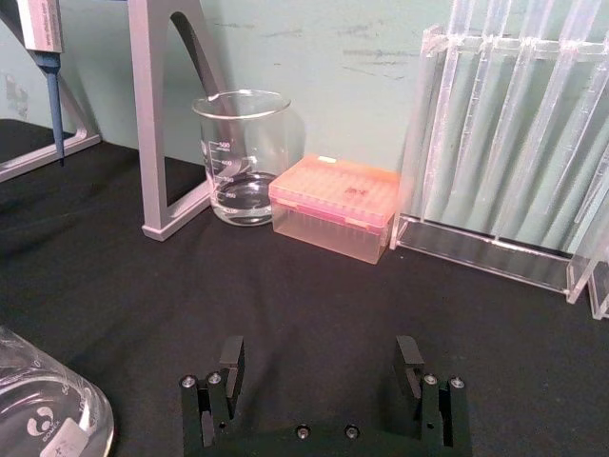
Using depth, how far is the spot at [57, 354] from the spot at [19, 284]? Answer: Approximately 10.2 cm
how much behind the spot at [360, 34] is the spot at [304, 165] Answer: Approximately 5.2 cm
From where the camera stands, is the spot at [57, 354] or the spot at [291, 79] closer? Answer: The spot at [57, 354]
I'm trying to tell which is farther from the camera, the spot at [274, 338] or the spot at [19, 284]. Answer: The spot at [19, 284]
